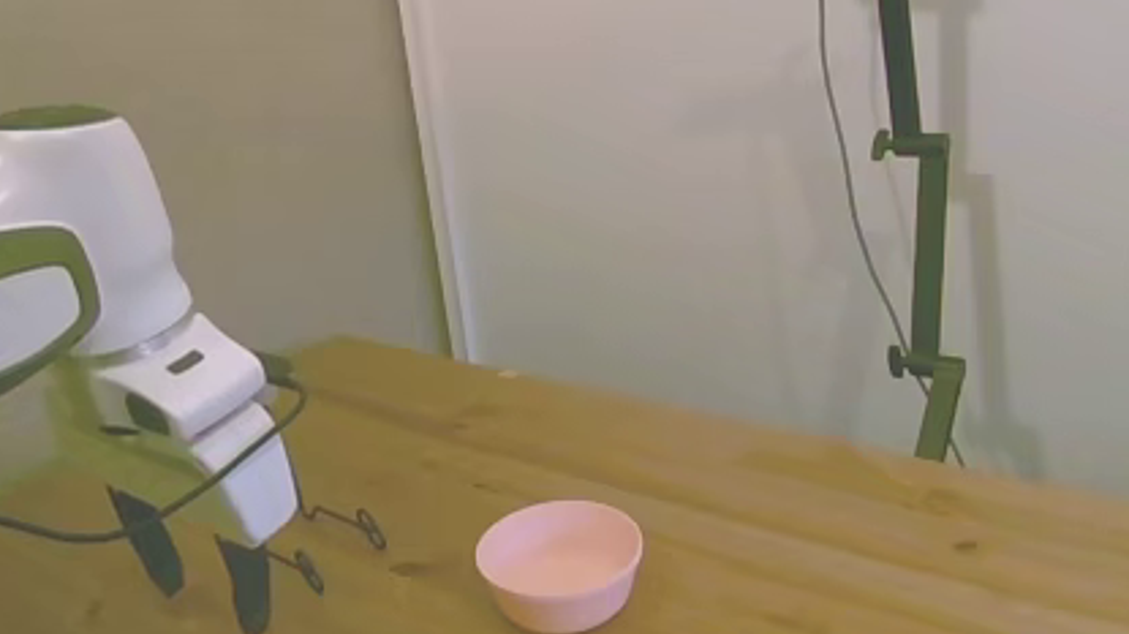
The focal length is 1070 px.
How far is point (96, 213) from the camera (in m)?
0.569
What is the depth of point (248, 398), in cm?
60.8
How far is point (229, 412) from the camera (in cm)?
59.6
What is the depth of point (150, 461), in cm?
64.3
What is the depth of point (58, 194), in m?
0.555
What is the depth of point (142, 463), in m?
0.651
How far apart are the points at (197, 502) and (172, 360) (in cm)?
8.9
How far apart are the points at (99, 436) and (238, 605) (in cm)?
13.7
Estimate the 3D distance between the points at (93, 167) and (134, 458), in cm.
19.6
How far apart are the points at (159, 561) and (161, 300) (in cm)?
22.2
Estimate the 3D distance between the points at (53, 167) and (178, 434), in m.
0.156
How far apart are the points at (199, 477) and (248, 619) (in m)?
0.120
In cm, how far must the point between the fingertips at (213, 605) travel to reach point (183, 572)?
4.1
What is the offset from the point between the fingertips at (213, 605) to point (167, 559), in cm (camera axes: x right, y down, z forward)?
-3.6, -2.6, 1.5
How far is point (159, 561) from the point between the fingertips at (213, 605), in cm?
4.8
